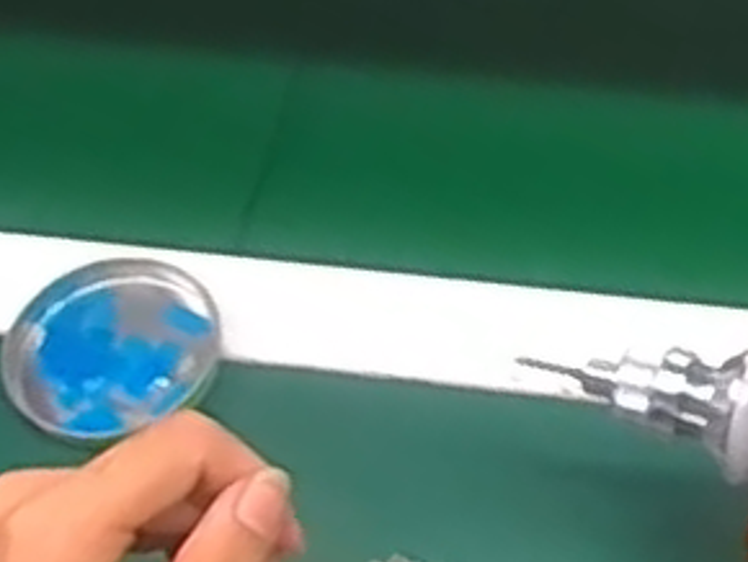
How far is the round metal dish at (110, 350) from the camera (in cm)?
50.6
